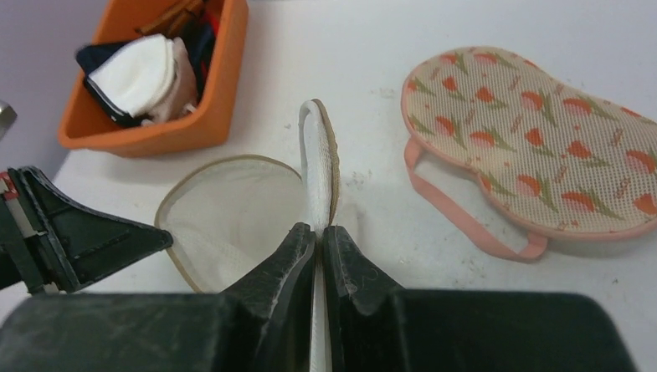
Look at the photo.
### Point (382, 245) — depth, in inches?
Approximately 17.7 in.

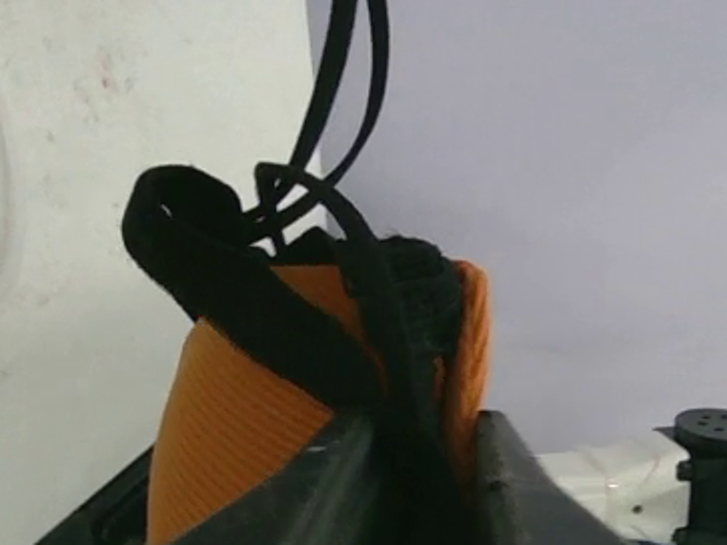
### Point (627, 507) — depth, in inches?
Approximately 20.9 in.

